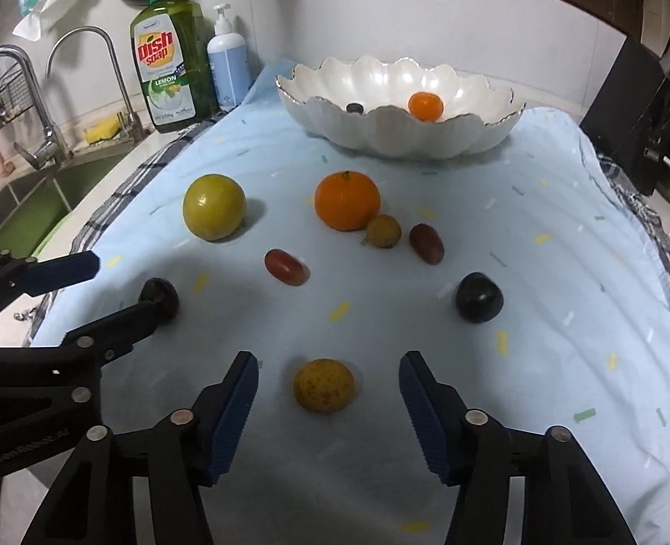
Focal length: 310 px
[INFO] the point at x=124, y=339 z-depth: 10.9 cm
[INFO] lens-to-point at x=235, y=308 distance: 17.8 cm
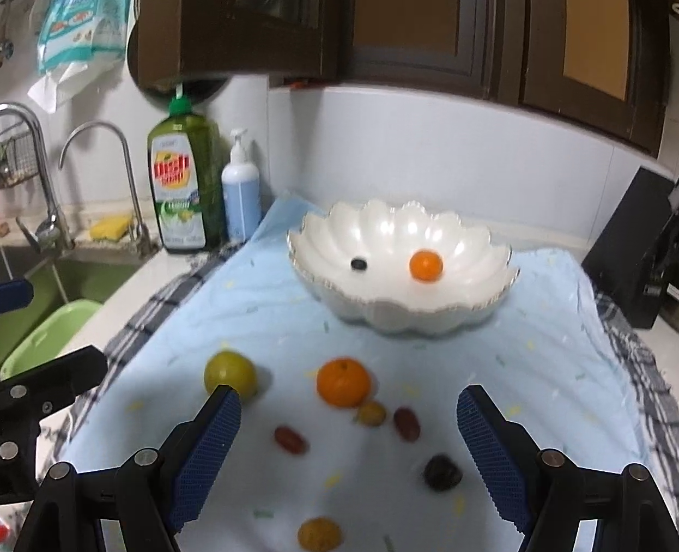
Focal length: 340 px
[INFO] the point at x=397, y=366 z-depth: 31.6 cm
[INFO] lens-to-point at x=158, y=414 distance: 24.9 cm
